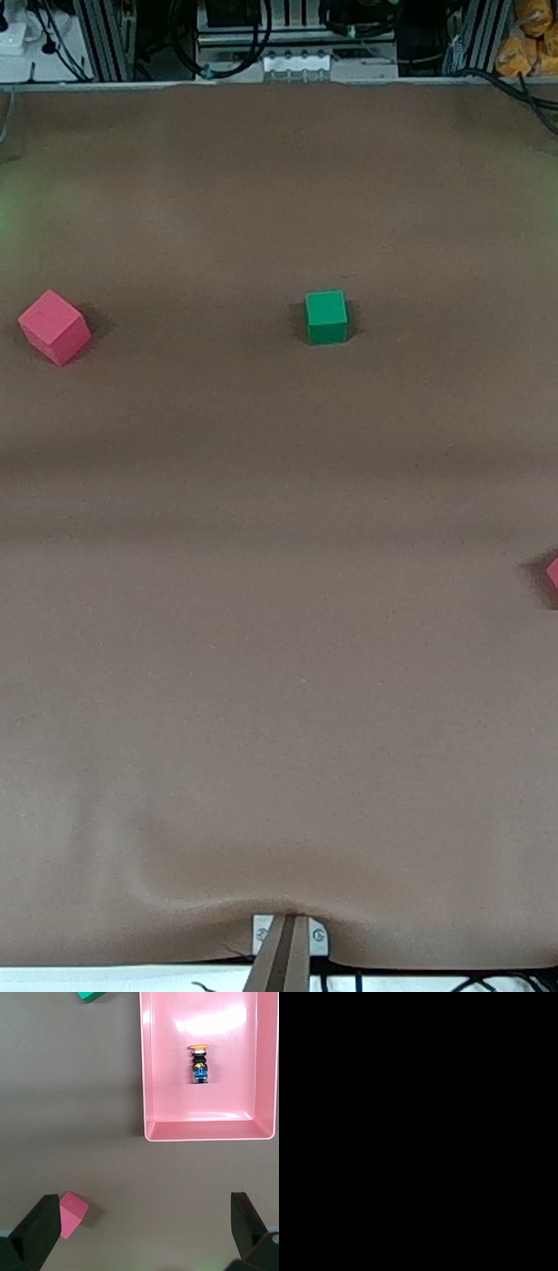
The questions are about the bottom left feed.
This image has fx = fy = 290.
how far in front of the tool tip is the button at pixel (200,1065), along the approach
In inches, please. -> 16.6 inches
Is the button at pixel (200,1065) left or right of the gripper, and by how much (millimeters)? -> Right 85 millimeters
